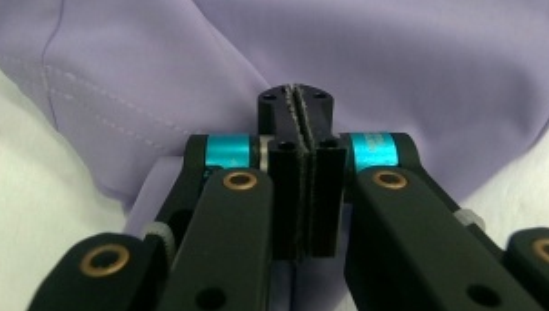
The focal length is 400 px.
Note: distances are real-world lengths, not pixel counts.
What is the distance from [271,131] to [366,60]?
0.127ft

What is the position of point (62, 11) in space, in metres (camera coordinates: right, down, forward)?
(-0.065, -0.044, 0.116)

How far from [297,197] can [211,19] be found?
7.0 cm

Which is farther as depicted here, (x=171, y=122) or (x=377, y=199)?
(x=171, y=122)

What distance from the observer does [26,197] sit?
10.9 cm

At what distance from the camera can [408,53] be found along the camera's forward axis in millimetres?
114

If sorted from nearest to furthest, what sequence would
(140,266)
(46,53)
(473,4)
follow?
(140,266)
(46,53)
(473,4)

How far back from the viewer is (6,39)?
0.114 m

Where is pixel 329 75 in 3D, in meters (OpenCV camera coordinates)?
(0.016, -0.024, 0.117)

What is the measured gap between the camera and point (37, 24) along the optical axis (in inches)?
4.48

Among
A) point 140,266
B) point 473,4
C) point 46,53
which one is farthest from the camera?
point 473,4

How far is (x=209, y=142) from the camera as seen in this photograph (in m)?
0.089

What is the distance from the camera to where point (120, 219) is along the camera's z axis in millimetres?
101

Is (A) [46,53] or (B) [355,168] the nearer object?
(B) [355,168]

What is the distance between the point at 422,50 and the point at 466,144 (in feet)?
0.097

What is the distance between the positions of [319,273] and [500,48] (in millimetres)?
83

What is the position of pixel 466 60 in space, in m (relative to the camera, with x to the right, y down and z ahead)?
(0.054, -0.027, 0.112)

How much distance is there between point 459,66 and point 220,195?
8.0cm

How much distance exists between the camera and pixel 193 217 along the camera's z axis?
0.214 feet

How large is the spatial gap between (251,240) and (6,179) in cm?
9.0

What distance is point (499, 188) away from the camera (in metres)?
0.112

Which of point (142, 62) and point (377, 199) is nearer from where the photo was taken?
point (377, 199)

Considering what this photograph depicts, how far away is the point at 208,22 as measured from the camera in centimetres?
12.1
